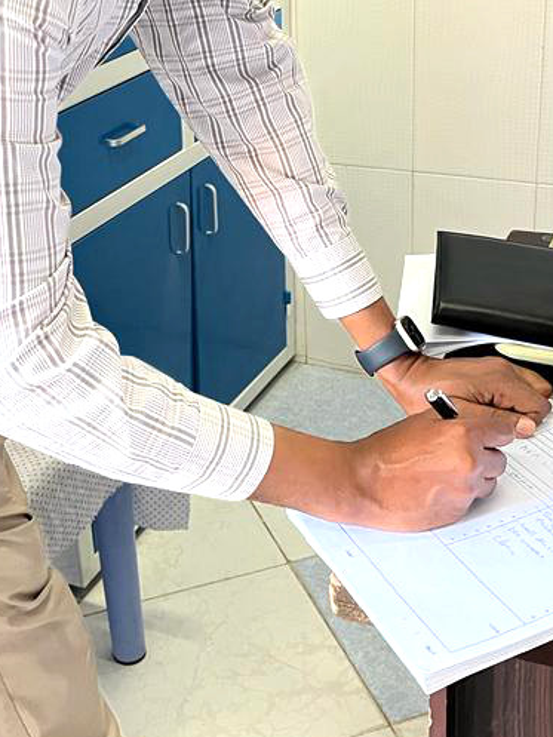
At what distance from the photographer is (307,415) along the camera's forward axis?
2.67m

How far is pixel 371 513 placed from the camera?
2.94ft

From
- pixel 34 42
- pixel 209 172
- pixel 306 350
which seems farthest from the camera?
pixel 306 350

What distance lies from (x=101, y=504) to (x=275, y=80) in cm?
77

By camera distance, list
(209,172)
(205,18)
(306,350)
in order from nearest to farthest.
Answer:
1. (205,18)
2. (209,172)
3. (306,350)

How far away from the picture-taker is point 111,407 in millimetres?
870

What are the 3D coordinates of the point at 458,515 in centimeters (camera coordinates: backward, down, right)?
(-89, 11, 14)

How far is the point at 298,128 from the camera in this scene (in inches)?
49.8

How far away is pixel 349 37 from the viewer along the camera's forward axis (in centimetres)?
251

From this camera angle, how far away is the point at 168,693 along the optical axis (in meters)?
1.86

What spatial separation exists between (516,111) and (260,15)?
1323 mm

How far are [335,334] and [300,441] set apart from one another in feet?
6.32

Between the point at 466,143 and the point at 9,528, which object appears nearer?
the point at 9,528

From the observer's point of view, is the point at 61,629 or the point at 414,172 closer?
the point at 61,629

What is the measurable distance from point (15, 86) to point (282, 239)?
22.0 inches

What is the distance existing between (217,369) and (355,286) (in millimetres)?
1246

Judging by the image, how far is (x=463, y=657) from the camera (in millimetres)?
752

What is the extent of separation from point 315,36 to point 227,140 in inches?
54.0

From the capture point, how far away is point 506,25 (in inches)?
93.3

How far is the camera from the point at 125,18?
1008 millimetres

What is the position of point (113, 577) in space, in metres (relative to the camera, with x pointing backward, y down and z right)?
(-1.85, 0.32, -0.26)

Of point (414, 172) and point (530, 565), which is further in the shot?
point (414, 172)

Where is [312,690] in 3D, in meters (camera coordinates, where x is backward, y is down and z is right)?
(-1.87, 0.50, 0.05)
